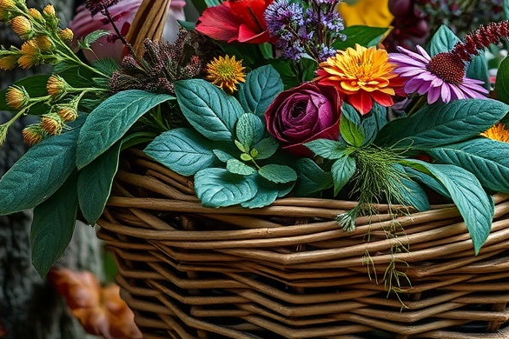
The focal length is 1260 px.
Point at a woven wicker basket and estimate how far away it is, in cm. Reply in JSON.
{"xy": [321, 271], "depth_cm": 75.6}
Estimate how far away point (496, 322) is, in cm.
79.3
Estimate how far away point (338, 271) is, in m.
0.756
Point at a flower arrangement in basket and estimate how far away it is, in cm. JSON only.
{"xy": [365, 132], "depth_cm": 81.4}
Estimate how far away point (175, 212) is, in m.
0.776
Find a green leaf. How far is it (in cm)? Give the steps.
Position in the image: (442, 123)
Edge pixels: (376, 139), (508, 109)
Apparent size = √((508 − 376)² + (139 − 109)²) = 135 px
True size ≈ 8.6 cm
Depth = focal length × true size ÷ apparent size = 1260 × 8.6 ÷ 135 = 80.3 cm
